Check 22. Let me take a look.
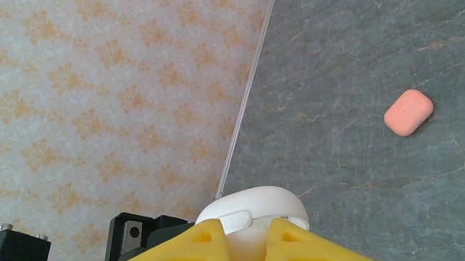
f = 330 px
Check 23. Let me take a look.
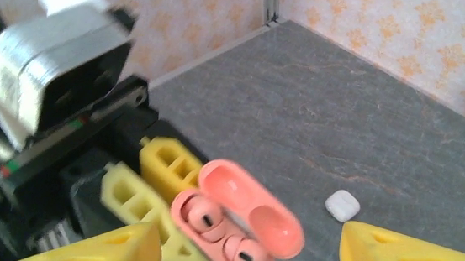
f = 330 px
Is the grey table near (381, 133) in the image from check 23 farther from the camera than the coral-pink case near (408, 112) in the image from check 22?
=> yep
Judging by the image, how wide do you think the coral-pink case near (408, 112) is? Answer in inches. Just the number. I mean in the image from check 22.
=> 2.4
